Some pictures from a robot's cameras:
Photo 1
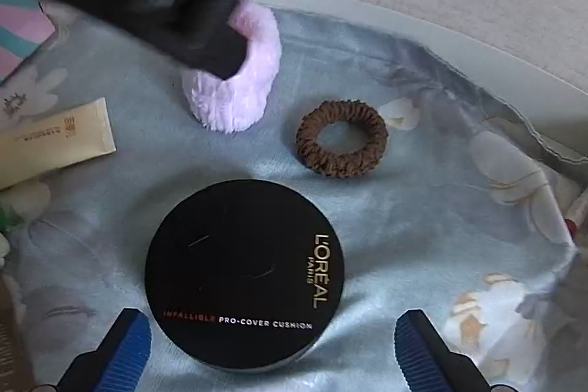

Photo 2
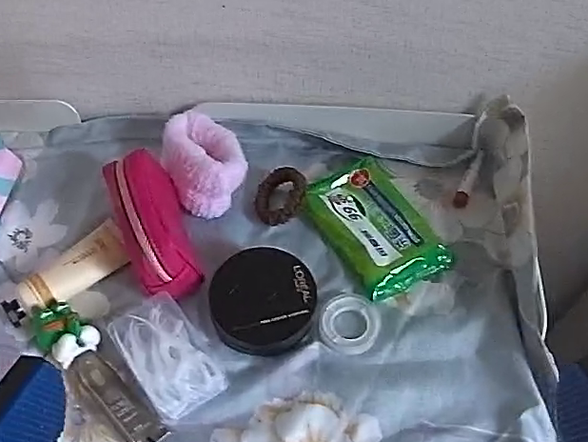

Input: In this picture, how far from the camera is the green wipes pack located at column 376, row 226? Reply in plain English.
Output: The camera is 41.2 centimetres from the green wipes pack located at column 376, row 226.
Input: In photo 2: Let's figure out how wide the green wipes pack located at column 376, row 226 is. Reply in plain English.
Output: I'd put it at 6.7 centimetres.
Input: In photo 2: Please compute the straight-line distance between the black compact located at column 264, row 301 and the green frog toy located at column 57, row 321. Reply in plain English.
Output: Somewhere around 14.0 centimetres.
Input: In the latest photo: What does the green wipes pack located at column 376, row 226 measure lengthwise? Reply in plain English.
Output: 10.5 centimetres, roughly.
